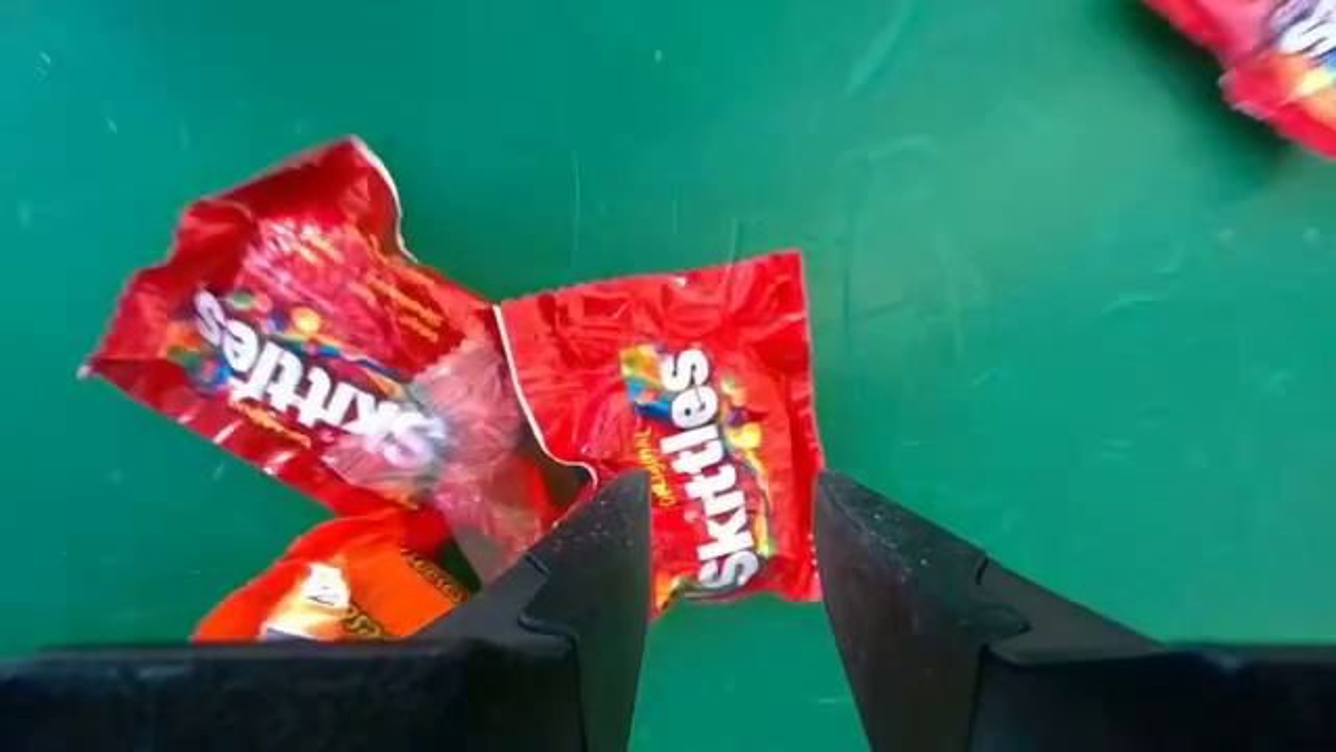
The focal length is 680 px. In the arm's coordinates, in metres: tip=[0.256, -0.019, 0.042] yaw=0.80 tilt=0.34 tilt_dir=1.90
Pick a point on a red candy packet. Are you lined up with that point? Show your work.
Red candy packet: pixel (660, 358)
Where the gripper would land: (699, 466)
Gap right in the image: about -0.007 m
Gap up in the image: about 0.022 m
Image right, in the arm's axes = (cos(yaw), sin(yaw)) = (cos(0.80), sin(0.80)) = (0.697, 0.717)
Image up, in the arm's axes = (-sin(yaw), cos(yaw)) = (-0.717, 0.697)
Move = gap right * image right + gap up * image up = -0.007 * (0.697, 0.717) + 0.022 * (-0.717, 0.697) = (-0.021, 0.010) m
Target = tip + move = (0.256, -0.019) + (-0.021, 0.010) = (0.235, -0.009) m
Distance to move = sqrt((-0.021)^2 + 0.010^2) = 0.023 m
Lined up (within 0.02 m)? 0.023 >= 0.02, so no
